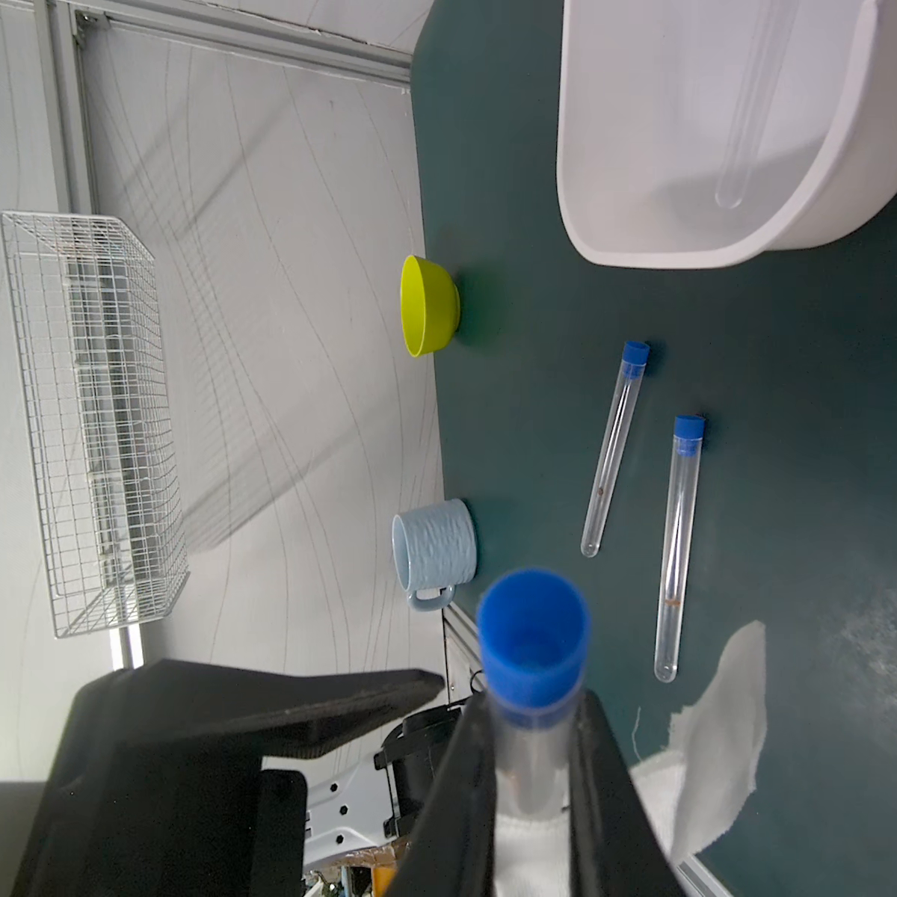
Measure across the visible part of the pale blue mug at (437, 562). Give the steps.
Real span ≈ 13.0 cm
Edge pixels: (425, 507), (447, 604)
Apparent span = √((447 - 425)² + (604 - 507)²) = 99 px
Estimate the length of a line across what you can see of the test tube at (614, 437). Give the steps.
Real span ≈ 16.2 cm
Edge pixels: (585, 555), (638, 342)
Apparent span = √((638 - 585)² + (555 - 342)²) = 219 px
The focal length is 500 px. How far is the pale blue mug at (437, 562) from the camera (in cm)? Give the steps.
Depth = focal length × real span / apparent span = 500 × 13.0 / 99 = 65.7 cm
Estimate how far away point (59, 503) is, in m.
0.554
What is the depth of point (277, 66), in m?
0.653
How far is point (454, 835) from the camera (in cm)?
6.5
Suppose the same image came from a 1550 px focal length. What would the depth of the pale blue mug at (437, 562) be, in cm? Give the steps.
Depth = focal length × real span / apparent span = 1550 × 13.0 / 99 = 203.5 cm
